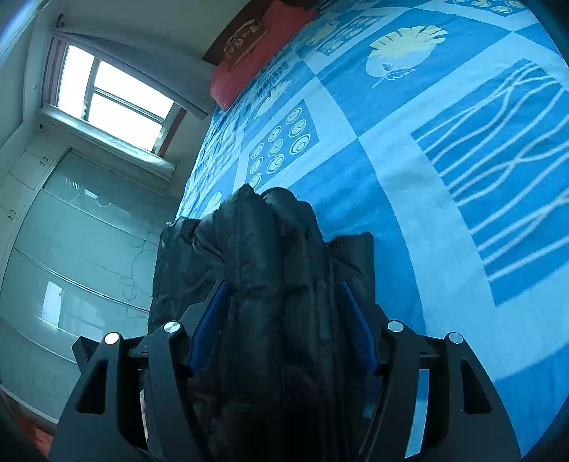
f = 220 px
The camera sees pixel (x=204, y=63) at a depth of 117.5 centimeters.
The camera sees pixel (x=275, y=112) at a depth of 39.4 centimeters.
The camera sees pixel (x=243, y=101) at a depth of 79.6 centimeters.
